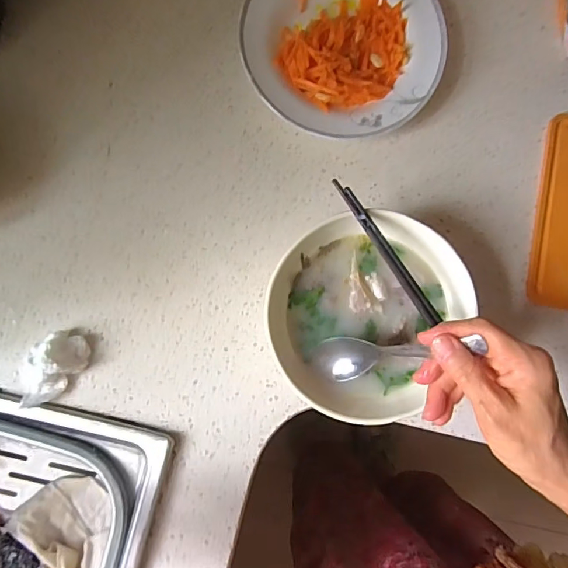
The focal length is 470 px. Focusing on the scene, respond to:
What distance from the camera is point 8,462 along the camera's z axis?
1.792 ft

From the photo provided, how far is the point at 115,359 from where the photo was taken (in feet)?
1.489

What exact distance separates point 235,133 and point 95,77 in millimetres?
147

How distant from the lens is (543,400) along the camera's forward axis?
27.2 cm

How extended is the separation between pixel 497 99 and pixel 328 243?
0.249 metres

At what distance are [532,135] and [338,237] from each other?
248mm

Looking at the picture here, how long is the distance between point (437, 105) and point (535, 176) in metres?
0.126

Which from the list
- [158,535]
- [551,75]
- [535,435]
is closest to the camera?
[535,435]

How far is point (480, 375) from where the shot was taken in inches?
11.38

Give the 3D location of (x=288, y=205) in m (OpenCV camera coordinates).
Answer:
(0.006, -0.078, 0.469)

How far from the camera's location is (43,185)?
467 mm

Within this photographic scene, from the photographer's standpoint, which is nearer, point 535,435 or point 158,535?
point 535,435

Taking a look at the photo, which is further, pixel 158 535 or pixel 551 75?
pixel 551 75

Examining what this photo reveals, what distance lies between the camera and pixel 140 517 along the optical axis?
43.4 cm

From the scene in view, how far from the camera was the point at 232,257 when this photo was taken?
18.30 inches

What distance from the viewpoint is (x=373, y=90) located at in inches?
17.86

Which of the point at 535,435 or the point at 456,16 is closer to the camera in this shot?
the point at 535,435

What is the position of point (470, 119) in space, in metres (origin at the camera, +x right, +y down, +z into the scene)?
(0.195, -0.171, 0.477)

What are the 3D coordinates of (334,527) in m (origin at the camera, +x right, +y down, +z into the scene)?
(0.071, 0.331, 0.632)

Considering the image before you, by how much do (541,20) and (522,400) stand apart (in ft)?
1.396

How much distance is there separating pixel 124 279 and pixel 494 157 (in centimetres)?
39.2

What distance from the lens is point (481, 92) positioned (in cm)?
47.8

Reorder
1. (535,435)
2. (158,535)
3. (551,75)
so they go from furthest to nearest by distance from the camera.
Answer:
1. (551,75)
2. (158,535)
3. (535,435)
